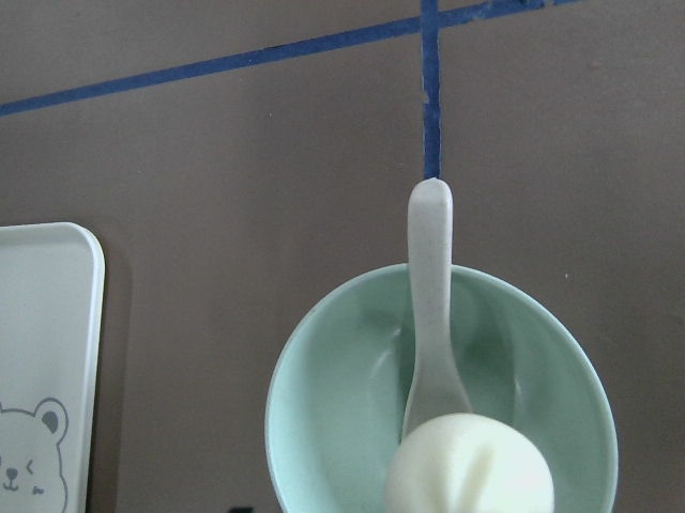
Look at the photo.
<question>Tell me which of the surface at (385,265) and the spoon located at (428,309) is more distant from the lens. Reply in plain English.</question>
<answer>In terms of distance to the camera, between the surface at (385,265) and the spoon located at (428,309) the larger belongs to the surface at (385,265).</answer>
<question>How far is the surface at (41,71) from me, looking through this camera? Reply in plain English.</question>
<answer>From the lens, the surface at (41,71) is about 377 mm away.</answer>
<question>Which is nearer to us in this shot, the surface at (431,352) or the surface at (4,168)? Reply in plain English.</question>
<answer>The surface at (431,352) and the surface at (4,168) differ in depth, and the closer of them is the surface at (431,352).</answer>
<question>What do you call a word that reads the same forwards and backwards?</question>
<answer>A palindrome</answer>
<question>Could you tell me how far apart the surface at (4,168) and the spoon located at (428,309) really are? Reply in plain English.</question>
<answer>The direct distance between the surface at (4,168) and the spoon located at (428,309) works out to 345 mm.</answer>
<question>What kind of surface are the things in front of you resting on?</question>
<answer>A brownish surface with blue lines</answer>
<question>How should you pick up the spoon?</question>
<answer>Grip it gently by the end of its handle and lift it straight up.</answer>
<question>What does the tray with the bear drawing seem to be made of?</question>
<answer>It seems to be made of smooth plastic.</answer>
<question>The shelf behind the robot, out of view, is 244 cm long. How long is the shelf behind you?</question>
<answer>The shelf behind me is 244 cm long.</answer>
